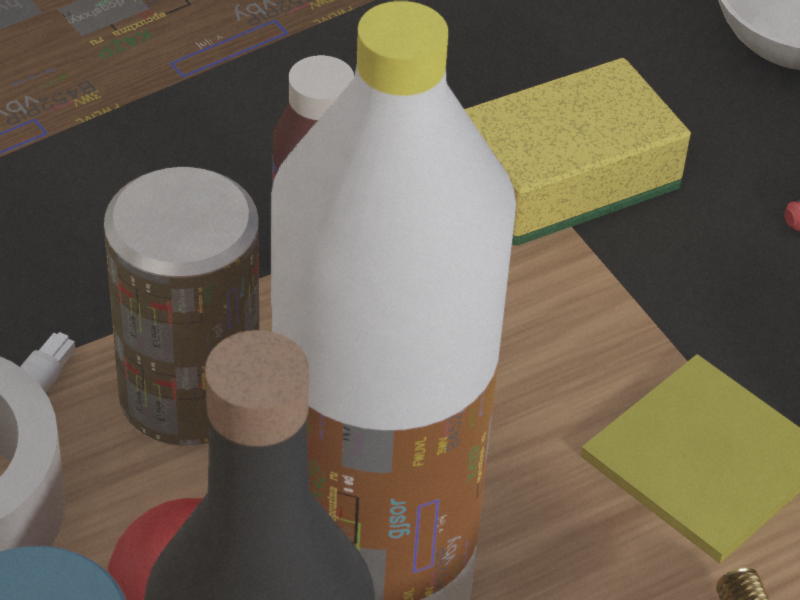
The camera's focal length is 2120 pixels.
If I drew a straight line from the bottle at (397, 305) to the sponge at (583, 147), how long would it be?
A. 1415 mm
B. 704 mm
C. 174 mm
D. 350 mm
D
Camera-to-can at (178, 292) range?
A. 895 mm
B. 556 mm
A
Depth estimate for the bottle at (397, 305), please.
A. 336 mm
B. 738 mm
B
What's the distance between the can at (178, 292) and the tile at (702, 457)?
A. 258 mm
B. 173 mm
A
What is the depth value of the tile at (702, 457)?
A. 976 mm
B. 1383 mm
A
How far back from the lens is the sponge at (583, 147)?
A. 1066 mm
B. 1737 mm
A
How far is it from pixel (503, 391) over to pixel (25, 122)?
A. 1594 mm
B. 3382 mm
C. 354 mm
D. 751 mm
A
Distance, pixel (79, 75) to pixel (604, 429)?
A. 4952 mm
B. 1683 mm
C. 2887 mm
B
